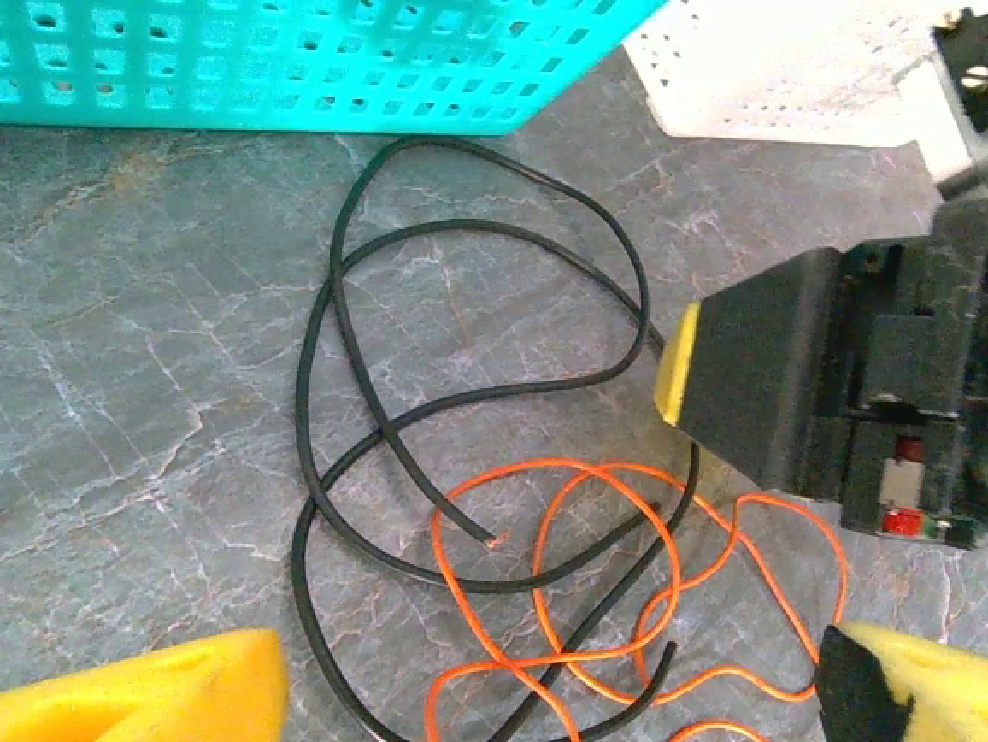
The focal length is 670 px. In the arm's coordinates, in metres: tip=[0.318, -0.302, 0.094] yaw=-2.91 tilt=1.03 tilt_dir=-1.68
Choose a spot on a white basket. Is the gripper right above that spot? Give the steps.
White basket: pixel (730, 69)
Going straight down, the gripper lands at: (384, 702)
Offset right in the picture ≈ 0.094 m
Offset up in the picture ≈ 0.221 m
Picture right, in the arm's axes = (cos(yaw), sin(yaw)) = (cos(-2.91), sin(-2.91)) = (-0.973, -0.230)
Picture up, in the arm's axes = (-sin(yaw), cos(yaw)) = (0.230, -0.973)
Move = offset right * picture right + offset up * picture up = 0.094 * (-0.973, -0.230) + 0.221 * (0.230, -0.973) = (-0.041, -0.237) m
New position = tip + move = (0.318, -0.302) + (-0.041, -0.237) = (0.277, -0.539) m
Distance to move = sqrt((-0.041)^2 + (-0.237)^2) = 0.241 m
Lined up (within 0.02 m)? 0.241 >= 0.02, so no
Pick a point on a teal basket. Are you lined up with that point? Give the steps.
Teal basket: pixel (394, 67)
Going straight down, the gripper lands at: (384, 702)
Offset right in the picture ≈ -0.027 m
Offset up in the picture ≈ 0.155 m
Picture right, in the arm's axes = (cos(yaw), sin(yaw)) = (cos(-2.91), sin(-2.91)) = (-0.973, -0.230)
Picture up, in the arm's axes = (-sin(yaw), cos(yaw)) = (0.230, -0.973)
Move = offset right * picture right + offset up * picture up = -0.027 * (-0.973, -0.230) + 0.155 * (0.230, -0.973) = (0.062, -0.145) m
New position = tip + move = (0.318, -0.302) + (0.062, -0.145) = (0.380, -0.447) m
Distance to move = sqrt(0.062^2 + (-0.145)^2) = 0.158 m
Lined up (within 0.02 m)? 0.158 >= 0.02, so no
